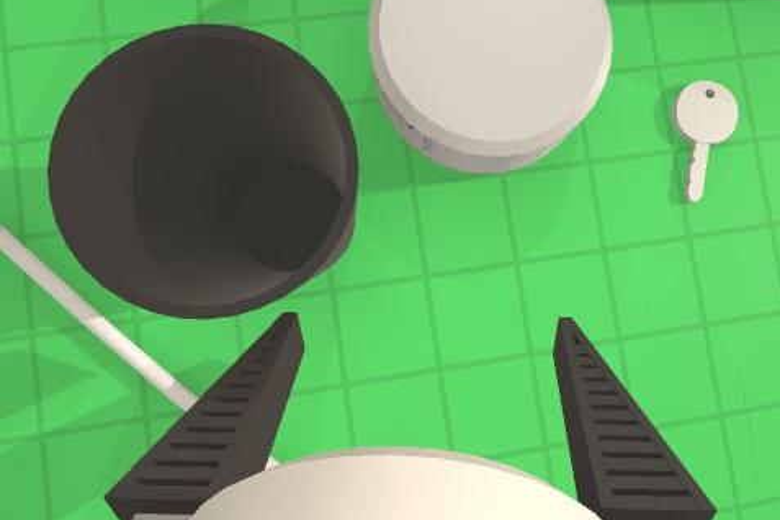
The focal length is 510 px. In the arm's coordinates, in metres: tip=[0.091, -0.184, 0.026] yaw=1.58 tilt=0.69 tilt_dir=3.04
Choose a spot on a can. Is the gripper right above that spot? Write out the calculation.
Can: at (488, 44)
Where the gripper would land if lowered straight down: (425, 324)
Offset right in the picture ≈ 0.019 m
Offset up in the picture ≈ 0.096 m
Picture right, in the arm's axes = (cos(yaw), sin(yaw)) = (cos(1.58), sin(1.58)) = (-0.009, 1.000)
Picture up, in the arm's axes = (-sin(yaw), cos(yaw)) = (-1.000, -0.009)
Move = offset right · picture right + offset up · picture up = 0.019 · (-0.009, 1.000) + 0.096 · (-1.000, -0.009) = (-0.096, 0.018) m
Target = tip + move = (0.091, -0.184) + (-0.096, 0.018) = (-0.005, -0.166) m
Distance to move = √((-0.096)² + 0.018²) = 0.098 m
Lined up (within 0.02 m)? 0.098 ≥ 0.02, so no
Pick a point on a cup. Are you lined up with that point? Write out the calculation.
Cup: at (205, 172)
Where the gripper would land if lowered straight down: (425, 324)
Offset right in the picture ≈ -0.074 m
Offset up in the picture ≈ 0.050 m
Picture right, in the arm's axes = (cos(yaw), sin(yaw)) = (cos(1.58), sin(1.58)) = (-0.009, 1.000)
Picture up, in the arm's axes = (-sin(yaw), cos(yaw)) = (-1.000, -0.009)
Move = offset right · picture right + offset up · picture up = -0.074 · (-0.009, 1.000) + 0.050 · (-1.000, -0.009) = (-0.049, -0.074) m
Target = tip + move = (0.091, -0.184) + (-0.049, -0.074) = (0.042, -0.258) m
Distance to move = √((-0.049)² + (-0.074)²) = 0.089 m
Lined up (within 0.02 m)? 0.089 ≥ 0.02, so no
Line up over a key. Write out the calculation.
Key: at (703, 126)
Where the gripper would land if lowered straight down: (425, 324)
Offset right in the picture ≈ 0.112 m
Offset up in the picture ≈ 0.081 m
Picture right, in the arm's axes = (cos(yaw), sin(yaw)) = (cos(1.58), sin(1.58)) = (-0.009, 1.000)
Picture up, in the arm's axes = (-sin(yaw), cos(yaw)) = (-1.000, -0.009)
Move = offset right · picture right + offset up · picture up = 0.112 · (-0.009, 1.000) + 0.081 · (-1.000, -0.009) = (-0.082, 0.111) m
Target = tip + move = (0.091, -0.184) + (-0.082, 0.111) = (0.009, -0.073) m
Distance to move = √((-0.082)² + 0.111²) = 0.138 m
Lined up before the move (within 0.02 m)? 0.138 ≥ 0.02, so no
